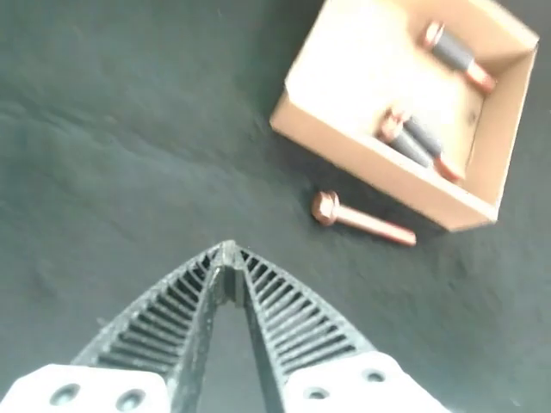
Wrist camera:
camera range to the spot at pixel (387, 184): 0.250m
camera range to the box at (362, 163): 0.240m
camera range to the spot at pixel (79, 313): 0.193m
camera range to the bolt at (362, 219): 0.243m
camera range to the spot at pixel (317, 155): 0.251m
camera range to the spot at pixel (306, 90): 0.256m
